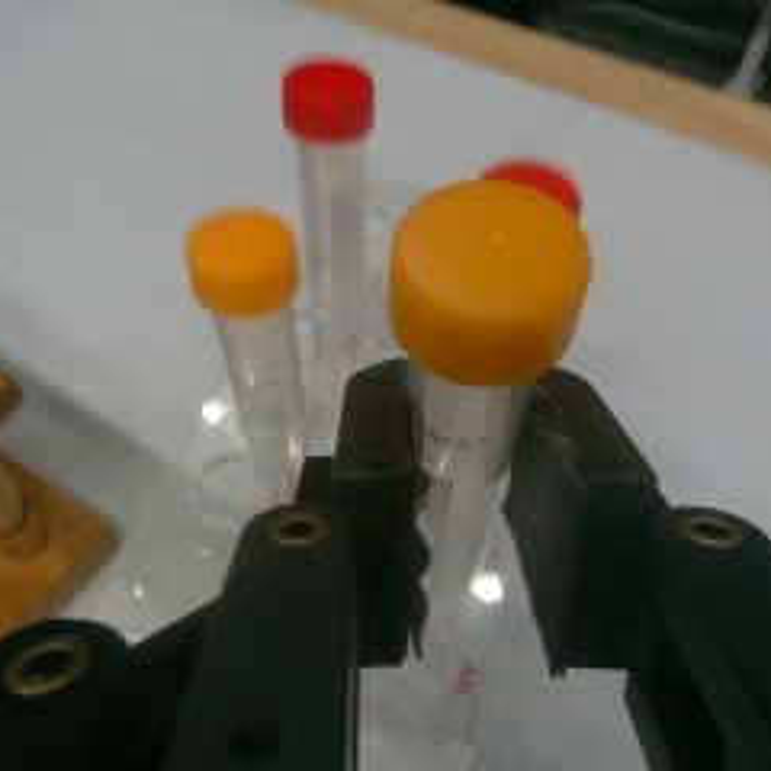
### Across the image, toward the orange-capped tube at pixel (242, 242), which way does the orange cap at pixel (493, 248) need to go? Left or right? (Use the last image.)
Left.

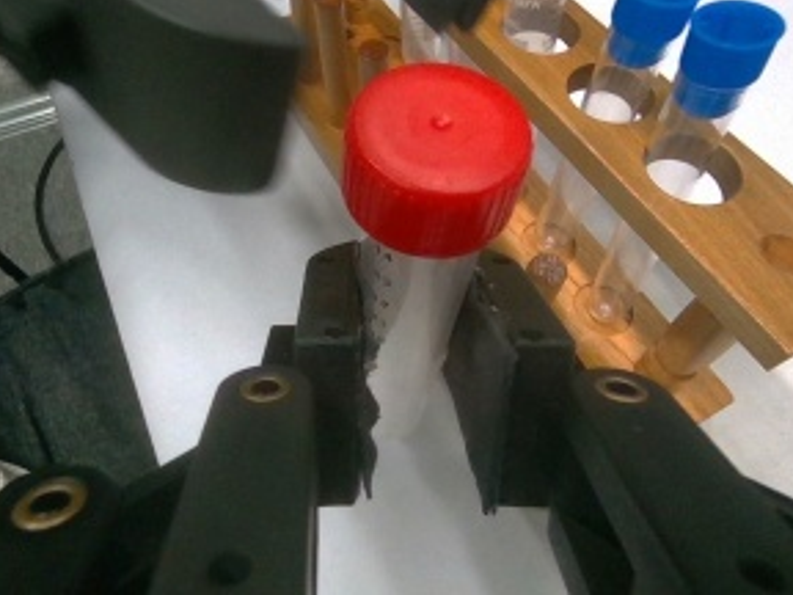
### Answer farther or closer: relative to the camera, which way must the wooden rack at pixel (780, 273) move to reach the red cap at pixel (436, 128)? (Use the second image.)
Closer.

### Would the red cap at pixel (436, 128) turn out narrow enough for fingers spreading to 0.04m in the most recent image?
Yes.

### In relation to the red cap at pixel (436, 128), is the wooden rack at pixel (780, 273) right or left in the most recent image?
Right.

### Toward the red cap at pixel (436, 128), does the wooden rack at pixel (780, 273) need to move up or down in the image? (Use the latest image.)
Up.

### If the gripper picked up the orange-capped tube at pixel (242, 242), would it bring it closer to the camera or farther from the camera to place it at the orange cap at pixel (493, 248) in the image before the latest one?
Closer.

